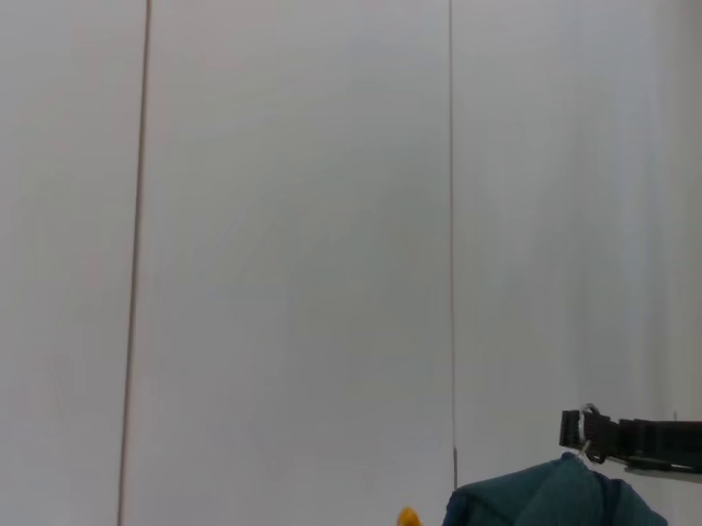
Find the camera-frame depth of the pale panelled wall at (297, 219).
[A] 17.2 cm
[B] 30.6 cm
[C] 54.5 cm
[C] 54.5 cm
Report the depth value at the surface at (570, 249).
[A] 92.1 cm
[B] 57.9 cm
[A] 92.1 cm
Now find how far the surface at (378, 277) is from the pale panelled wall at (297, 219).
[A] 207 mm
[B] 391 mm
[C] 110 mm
[C] 110 mm
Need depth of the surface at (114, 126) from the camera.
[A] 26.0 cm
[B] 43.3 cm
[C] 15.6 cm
[B] 43.3 cm
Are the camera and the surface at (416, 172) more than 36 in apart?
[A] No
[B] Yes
[A] No
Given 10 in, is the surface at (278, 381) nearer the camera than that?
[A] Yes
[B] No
[B] No
